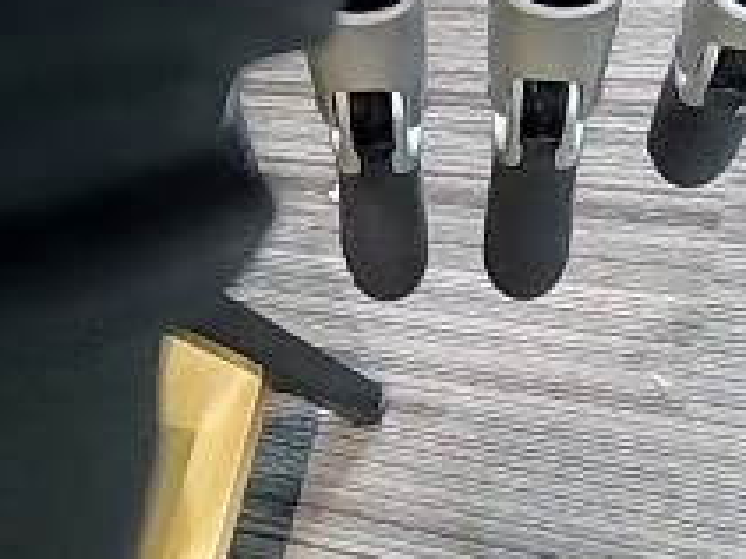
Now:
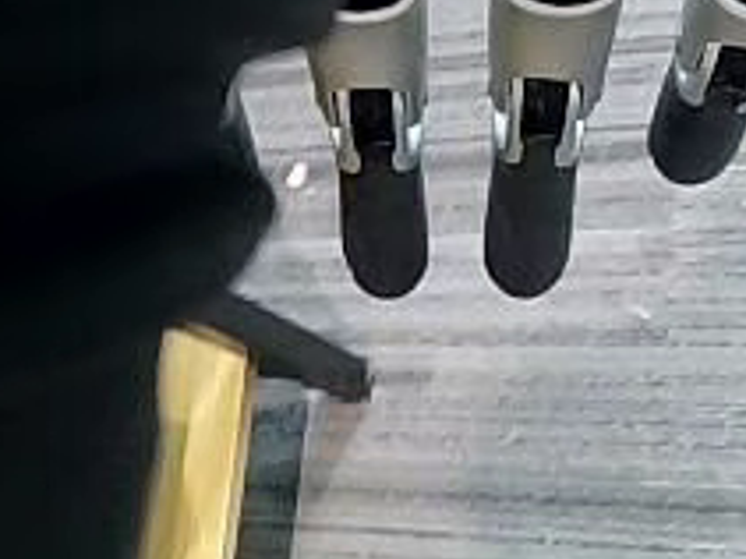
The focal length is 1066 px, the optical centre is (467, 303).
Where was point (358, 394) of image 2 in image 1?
[370, 419]
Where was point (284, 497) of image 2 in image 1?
[281, 509]
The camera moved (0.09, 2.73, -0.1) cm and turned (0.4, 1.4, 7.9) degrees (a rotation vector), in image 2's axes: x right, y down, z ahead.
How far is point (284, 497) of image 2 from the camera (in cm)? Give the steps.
In image 1: (281, 509)
Lens distortion: small
Without the rotation = (281, 509) rotated by (-0.4, -1.4, -7.9) degrees = (285, 543)
Disparity in y = 543 - 497 = 46 px
Pixels from centre = 543 - 303 = 240 px
Depth = (focal length * move down - pixels from centre * move ahead) / disparity = (1066 * 2.73 - 240 * (-0.1)) / 46 = (2910.18 - (-24)) / 46 = 2934.18 / 46 = 63.8 cm
